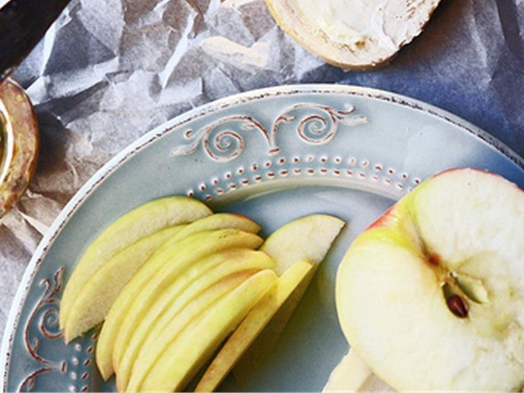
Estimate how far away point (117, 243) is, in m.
0.411
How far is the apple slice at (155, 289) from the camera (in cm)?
40.4
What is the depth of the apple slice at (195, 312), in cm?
40.0
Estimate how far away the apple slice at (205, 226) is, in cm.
41.0
